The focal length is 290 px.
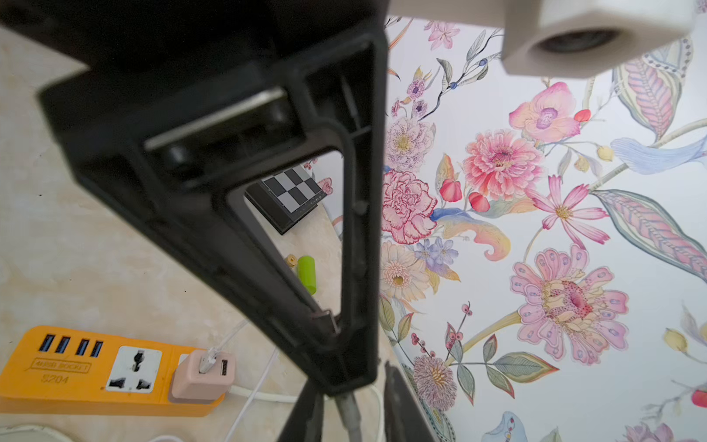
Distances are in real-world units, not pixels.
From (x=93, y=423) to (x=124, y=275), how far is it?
5.22 inches

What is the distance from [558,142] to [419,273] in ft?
0.993

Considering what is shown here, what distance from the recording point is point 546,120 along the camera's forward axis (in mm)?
457

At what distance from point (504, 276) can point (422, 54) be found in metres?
0.426

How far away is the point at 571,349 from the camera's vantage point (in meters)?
0.425

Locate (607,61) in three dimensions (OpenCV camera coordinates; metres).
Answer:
(0.067, -0.039, 0.077)

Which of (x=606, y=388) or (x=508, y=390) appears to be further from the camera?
(x=508, y=390)

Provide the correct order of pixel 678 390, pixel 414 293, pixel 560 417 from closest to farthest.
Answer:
pixel 678 390 → pixel 560 417 → pixel 414 293

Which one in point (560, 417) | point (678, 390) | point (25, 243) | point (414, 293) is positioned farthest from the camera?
point (414, 293)

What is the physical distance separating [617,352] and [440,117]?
43.3 centimetres

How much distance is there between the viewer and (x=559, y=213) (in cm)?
44.2

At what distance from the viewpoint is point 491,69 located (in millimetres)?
507

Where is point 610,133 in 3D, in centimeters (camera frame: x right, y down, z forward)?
(36.4, -11.5, 41.3)

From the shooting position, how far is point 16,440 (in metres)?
0.209

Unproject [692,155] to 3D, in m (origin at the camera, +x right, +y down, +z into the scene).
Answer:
(0.425, -0.076, 0.365)

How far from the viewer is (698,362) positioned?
35.4 centimetres

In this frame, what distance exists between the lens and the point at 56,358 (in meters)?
0.223

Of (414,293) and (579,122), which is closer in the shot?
(579,122)

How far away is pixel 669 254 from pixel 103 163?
0.554m

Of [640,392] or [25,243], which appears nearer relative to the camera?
[25,243]

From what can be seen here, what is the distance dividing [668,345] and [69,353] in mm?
640

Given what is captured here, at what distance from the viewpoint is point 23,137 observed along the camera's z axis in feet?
1.087

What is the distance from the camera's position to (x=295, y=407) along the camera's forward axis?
79 mm
